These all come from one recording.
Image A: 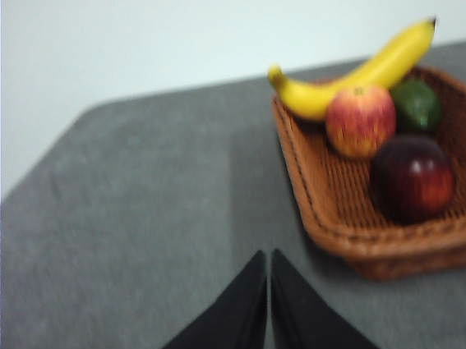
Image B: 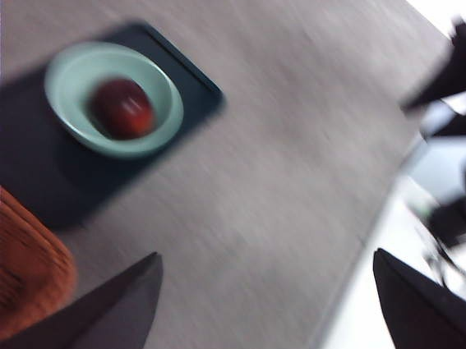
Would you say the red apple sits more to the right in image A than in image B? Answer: Yes
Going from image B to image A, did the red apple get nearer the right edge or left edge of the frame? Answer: Right edge
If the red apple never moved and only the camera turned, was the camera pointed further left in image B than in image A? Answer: No
